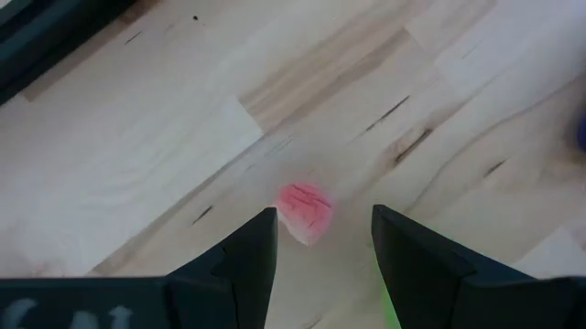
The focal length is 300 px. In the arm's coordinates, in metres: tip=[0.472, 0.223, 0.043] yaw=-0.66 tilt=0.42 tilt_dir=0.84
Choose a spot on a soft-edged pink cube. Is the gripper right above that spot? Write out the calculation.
Soft-edged pink cube: pixel (302, 204)
Going straight down, the gripper lands at: (315, 212)
Offset right in the picture ≈ -0.006 m
Offset up in the picture ≈ 0.004 m
Picture right, in the arm's axes = (cos(yaw), sin(yaw)) = (cos(-0.66), sin(-0.66)) = (0.790, -0.613)
Picture up, in the arm's axes = (-sin(yaw), cos(yaw)) = (0.613, 0.790)
Move = offset right × picture right + offset up × picture up = -0.006 × (0.790, -0.613) + 0.004 × (0.613, 0.790) = (-0.002, 0.007) m
Goal = tip + move = (0.472, 0.223) + (-0.002, 0.007) = (0.470, 0.230) m
Distance to move = √((-0.002)² + 0.007²) = 0.007 m
Lined up (within 0.02 m)? 0.007 < 0.02, so yes
